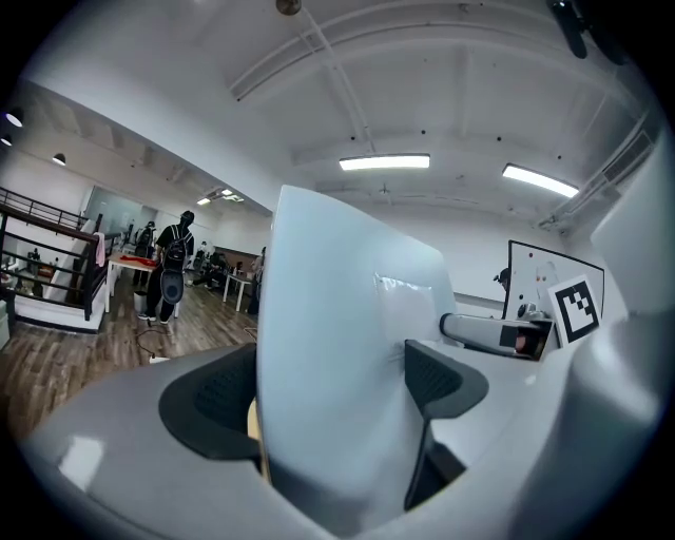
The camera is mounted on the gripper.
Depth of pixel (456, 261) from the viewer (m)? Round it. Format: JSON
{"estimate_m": 2.6}

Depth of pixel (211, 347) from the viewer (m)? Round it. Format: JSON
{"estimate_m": 1.7}

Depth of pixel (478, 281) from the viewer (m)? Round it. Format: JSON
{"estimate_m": 2.4}

